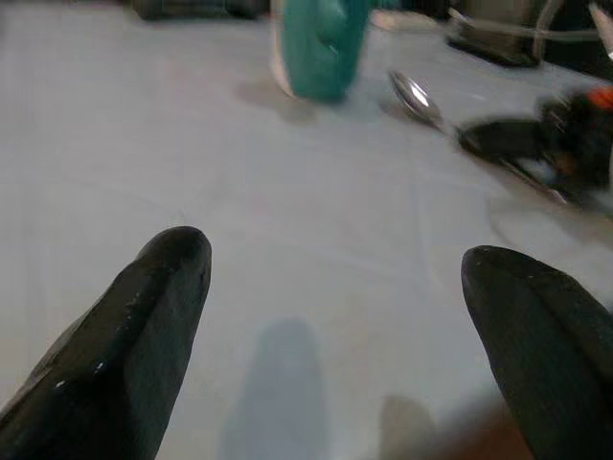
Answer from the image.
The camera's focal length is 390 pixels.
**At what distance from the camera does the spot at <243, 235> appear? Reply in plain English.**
From the viewpoint of this photo, the spot at <243, 235> is 19.1 centimetres away.

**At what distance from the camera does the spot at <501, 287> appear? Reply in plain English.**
From the viewpoint of this photo, the spot at <501, 287> is 8.3 centimetres away.

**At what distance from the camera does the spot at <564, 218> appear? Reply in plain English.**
From the viewpoint of this photo, the spot at <564, 218> is 24.3 centimetres away.

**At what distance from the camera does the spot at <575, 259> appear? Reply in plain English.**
From the viewpoint of this photo, the spot at <575, 259> is 21.2 centimetres away.

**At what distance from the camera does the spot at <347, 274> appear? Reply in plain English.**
From the viewpoint of this photo, the spot at <347, 274> is 17.8 centimetres away.

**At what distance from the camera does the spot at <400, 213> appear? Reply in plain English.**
From the viewpoint of this photo, the spot at <400, 213> is 22.4 centimetres away.

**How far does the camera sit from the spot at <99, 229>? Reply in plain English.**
Looking through the camera, the spot at <99, 229> is about 17.9 centimetres away.

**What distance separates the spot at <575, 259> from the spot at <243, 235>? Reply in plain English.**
In the real scene, the spot at <575, 259> and the spot at <243, 235> are separated by 17.9 centimetres, point to point.

